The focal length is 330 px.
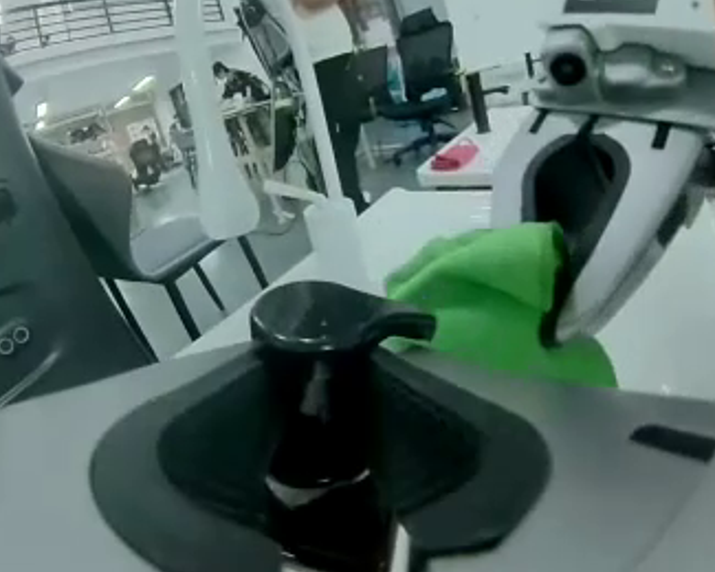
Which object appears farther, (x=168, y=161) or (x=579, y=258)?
(x=168, y=161)

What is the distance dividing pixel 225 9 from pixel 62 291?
6.684 m

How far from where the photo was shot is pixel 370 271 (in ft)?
1.401

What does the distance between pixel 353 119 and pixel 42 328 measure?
133.4 centimetres

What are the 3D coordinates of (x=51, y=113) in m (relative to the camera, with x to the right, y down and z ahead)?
(-4.550, -2.252, 3.203)

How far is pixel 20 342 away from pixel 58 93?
5.606m

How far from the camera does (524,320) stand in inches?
4.96

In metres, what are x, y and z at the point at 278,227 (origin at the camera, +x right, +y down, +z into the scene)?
(-0.480, -0.343, 1.956)

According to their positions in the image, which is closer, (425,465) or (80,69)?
(425,465)

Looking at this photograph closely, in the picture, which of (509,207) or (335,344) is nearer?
(335,344)

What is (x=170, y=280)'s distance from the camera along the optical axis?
28.66 inches

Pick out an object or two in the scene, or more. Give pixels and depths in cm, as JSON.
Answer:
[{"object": "black-topped pump soap dispenser", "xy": [322, 390], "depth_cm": 9.9}]

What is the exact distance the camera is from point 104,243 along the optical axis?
57.6 cm

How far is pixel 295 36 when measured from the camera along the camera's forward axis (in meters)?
0.242

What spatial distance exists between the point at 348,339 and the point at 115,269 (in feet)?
2.480

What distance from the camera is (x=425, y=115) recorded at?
85.32 inches

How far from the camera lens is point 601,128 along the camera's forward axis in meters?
0.127

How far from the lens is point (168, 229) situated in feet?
3.009
